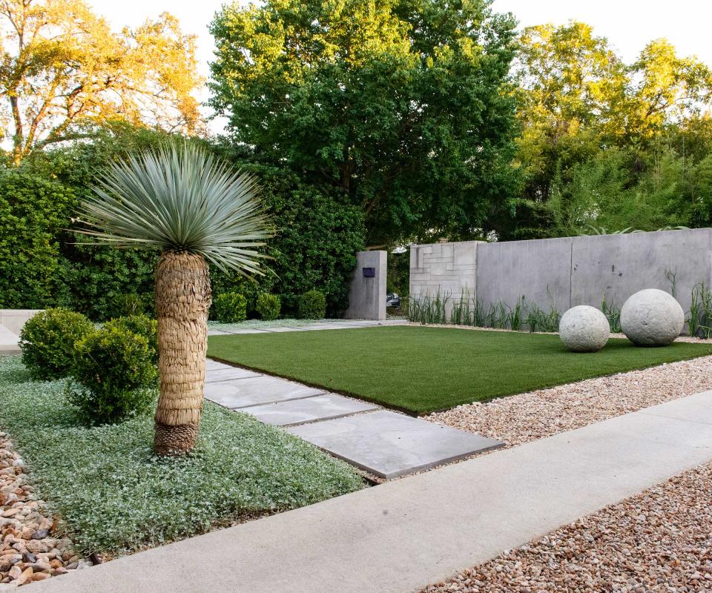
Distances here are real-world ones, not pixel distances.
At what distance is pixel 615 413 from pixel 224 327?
7.71 meters

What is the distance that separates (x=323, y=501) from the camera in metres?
2.10

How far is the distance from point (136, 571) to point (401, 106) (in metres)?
11.8

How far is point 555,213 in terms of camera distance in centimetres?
1509

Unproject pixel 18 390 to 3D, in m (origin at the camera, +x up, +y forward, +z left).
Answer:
(-0.73, 3.88, 2.62)

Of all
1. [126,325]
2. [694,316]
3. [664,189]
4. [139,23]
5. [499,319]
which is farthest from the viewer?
[139,23]

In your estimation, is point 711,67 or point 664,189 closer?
point 664,189

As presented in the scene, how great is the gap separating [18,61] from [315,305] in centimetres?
1178

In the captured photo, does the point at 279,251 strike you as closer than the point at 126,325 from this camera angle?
No

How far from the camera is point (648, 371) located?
497 cm

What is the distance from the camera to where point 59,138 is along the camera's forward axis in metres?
15.2

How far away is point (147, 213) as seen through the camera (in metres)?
2.24

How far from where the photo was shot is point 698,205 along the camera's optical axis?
43.3ft

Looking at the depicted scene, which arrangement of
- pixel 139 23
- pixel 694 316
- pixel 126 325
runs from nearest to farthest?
pixel 126 325
pixel 694 316
pixel 139 23

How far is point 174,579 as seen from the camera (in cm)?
151

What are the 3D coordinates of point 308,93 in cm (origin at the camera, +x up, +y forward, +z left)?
(462, 1136, 107)

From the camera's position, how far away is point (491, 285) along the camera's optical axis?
10.3 meters

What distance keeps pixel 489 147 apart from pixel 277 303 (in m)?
7.03

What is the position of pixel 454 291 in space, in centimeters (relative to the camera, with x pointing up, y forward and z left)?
(10, 1088, -214)

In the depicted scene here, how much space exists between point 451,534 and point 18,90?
18074 mm

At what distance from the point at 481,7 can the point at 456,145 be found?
12.4 ft

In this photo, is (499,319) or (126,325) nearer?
(126,325)

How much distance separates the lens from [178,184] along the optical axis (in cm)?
223
